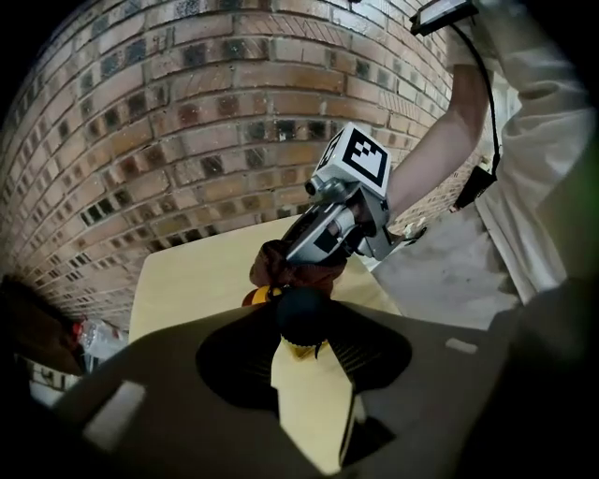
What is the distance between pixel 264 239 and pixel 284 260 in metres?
0.270

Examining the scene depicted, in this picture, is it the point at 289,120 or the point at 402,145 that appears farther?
the point at 402,145

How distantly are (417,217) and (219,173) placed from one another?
1.345 meters

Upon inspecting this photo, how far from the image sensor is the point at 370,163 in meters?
0.126

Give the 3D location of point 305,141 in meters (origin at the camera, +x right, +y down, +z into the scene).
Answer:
(0.009, -0.235, 0.312)

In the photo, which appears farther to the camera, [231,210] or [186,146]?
[231,210]

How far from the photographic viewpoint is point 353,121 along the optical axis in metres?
0.307

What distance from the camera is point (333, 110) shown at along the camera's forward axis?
0.900ft

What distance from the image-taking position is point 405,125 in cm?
35.7

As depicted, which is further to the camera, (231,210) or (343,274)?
(231,210)

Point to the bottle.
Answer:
(301, 313)

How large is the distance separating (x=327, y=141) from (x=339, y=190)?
27.7cm

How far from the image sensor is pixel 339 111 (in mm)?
280

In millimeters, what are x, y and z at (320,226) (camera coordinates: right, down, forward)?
(18, -9, 133)

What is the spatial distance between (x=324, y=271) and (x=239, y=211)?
32.8cm

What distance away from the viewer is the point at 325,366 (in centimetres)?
18.6

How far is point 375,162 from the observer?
12.9 centimetres

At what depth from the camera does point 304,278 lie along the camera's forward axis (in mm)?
136
